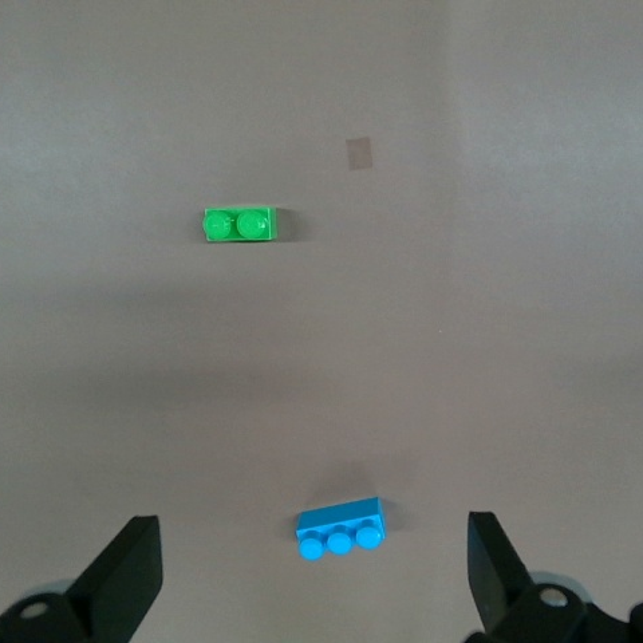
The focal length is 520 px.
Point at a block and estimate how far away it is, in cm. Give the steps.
Pixel: (332, 529)
Opposite edges: (297, 538), (384, 520)
Size in pixels = sqrt((384 - 297)^2 + (538 - 520)^2) = 89 px
True size: about 9.7 cm
Distance = focal length * true size / size in pixels = 520 * 9.7 / 89 = 56.7 cm
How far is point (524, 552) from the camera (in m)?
0.610
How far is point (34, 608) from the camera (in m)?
0.105
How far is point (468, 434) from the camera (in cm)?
58.1
